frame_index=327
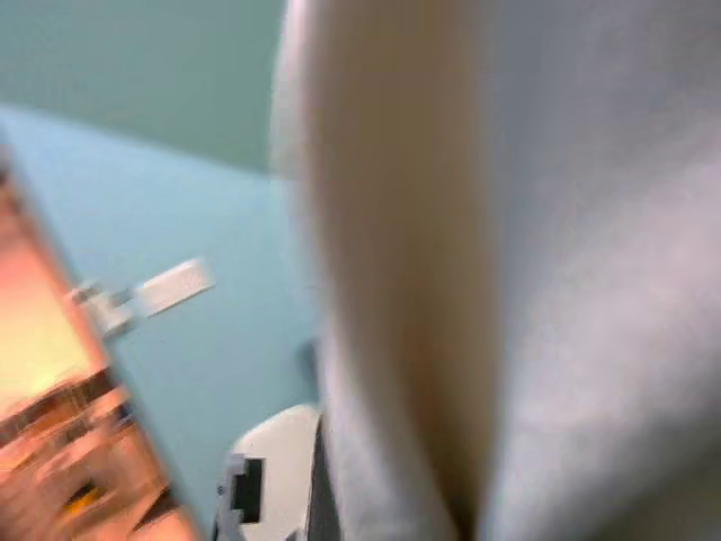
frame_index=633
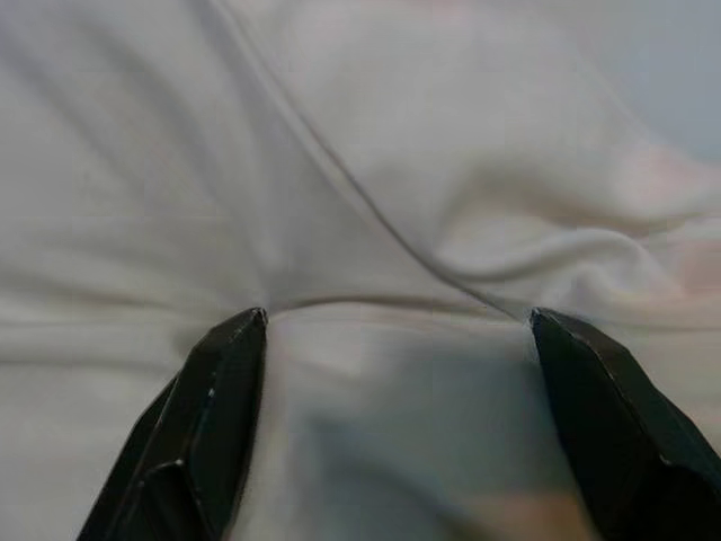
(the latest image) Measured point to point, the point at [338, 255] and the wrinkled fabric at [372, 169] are 2 cm apart.
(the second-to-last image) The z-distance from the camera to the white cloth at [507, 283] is 5 cm.
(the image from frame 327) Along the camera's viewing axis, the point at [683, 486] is 5 cm out.
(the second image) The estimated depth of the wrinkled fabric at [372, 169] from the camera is 10 cm.
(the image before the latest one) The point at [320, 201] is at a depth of 6 cm.
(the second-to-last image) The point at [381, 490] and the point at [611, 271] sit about 4 cm from each other.
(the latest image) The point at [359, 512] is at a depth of 9 cm.
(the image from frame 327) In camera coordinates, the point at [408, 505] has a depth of 6 cm.
